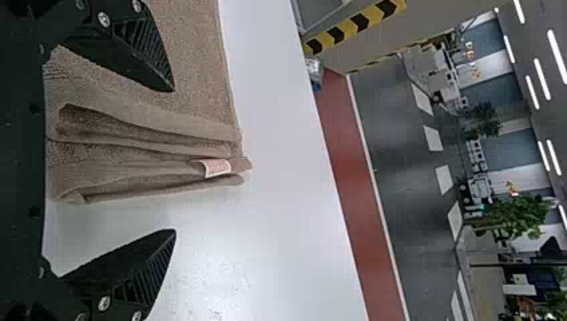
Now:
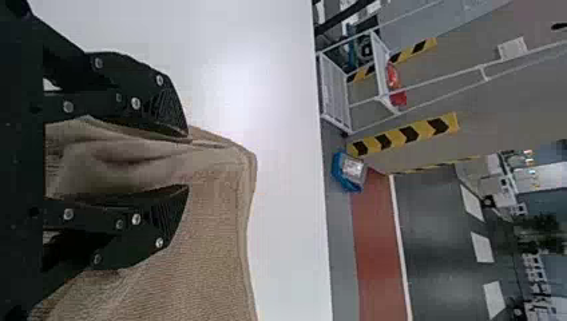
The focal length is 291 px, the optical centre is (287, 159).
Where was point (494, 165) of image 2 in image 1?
[440, 61]
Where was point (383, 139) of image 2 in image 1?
[335, 32]
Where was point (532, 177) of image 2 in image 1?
[473, 69]
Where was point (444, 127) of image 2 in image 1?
[392, 8]
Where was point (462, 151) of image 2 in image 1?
[410, 36]
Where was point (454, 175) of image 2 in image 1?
[405, 75]
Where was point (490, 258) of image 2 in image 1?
[440, 147]
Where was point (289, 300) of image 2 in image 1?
[276, 71]
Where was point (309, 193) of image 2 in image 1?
out of view
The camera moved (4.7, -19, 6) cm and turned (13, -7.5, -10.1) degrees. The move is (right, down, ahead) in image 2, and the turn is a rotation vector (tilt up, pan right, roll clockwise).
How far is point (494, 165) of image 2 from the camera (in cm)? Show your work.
In image 1: (440, 61)
Lens distortion: small
Corrected for the turn = (440, 61) rotated by (-13, 7.5, 10.1) degrees = (495, 157)
Parallax in y = 157 - 165 = -8 px, too small to triangulate
Depth: about 657.4 cm
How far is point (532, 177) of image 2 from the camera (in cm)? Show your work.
In image 1: (473, 69)
Lens distortion: small
Corrected for the turn = (473, 69) rotated by (-13, 7.5, 10.1) degrees = (533, 171)
Parallax in y = 171 - 177 = -6 px, too small to triangulate
Depth: about 1000.3 cm
